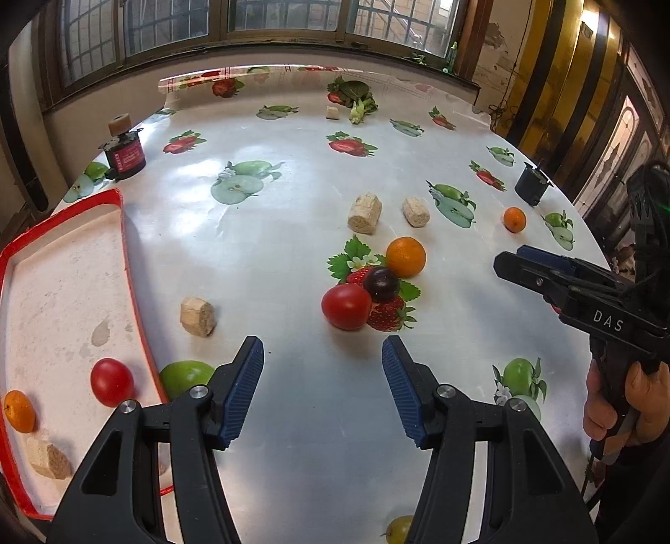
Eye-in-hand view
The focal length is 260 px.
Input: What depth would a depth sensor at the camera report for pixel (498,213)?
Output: 31.2 centimeters
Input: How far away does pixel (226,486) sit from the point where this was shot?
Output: 10.9 centimeters
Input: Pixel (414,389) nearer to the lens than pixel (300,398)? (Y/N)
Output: Y
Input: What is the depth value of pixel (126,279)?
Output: 18.2 centimeters
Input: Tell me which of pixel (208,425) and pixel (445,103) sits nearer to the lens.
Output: Pixel (208,425)
